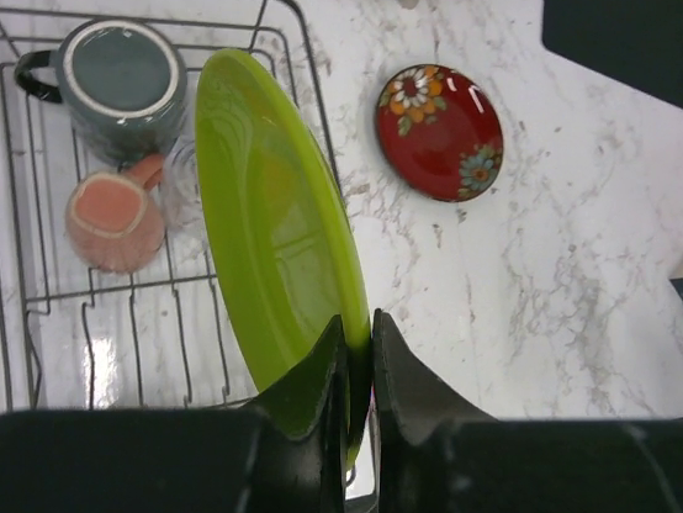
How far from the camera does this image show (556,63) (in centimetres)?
62.2

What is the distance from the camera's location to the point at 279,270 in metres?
0.210

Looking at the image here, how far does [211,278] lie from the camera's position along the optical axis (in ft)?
1.445

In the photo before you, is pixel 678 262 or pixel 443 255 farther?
pixel 678 262

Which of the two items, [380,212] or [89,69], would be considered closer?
[89,69]

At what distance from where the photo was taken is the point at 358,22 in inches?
21.08

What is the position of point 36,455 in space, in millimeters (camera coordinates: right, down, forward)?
(-21, 14, 34)

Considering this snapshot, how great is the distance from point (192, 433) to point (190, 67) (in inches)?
19.36

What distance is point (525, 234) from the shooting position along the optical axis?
1.840ft

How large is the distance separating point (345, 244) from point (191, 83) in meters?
0.402

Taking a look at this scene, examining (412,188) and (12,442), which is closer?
(12,442)

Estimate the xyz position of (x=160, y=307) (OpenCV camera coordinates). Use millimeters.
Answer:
(-156, 44, 426)

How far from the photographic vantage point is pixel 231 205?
0.730 ft

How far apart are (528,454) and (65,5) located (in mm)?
540

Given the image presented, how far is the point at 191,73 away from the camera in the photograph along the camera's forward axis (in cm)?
46.6

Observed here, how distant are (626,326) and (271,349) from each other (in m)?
0.538

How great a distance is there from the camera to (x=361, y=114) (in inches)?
20.41

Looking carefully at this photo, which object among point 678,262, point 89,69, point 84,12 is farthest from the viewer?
point 678,262

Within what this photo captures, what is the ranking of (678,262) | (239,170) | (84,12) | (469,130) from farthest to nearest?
(678,262) → (469,130) → (84,12) → (239,170)

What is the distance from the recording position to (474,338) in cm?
51.7

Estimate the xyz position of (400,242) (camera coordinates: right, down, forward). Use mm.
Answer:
(62, -15, 508)

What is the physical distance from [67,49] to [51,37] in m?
0.134

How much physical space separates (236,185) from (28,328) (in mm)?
282
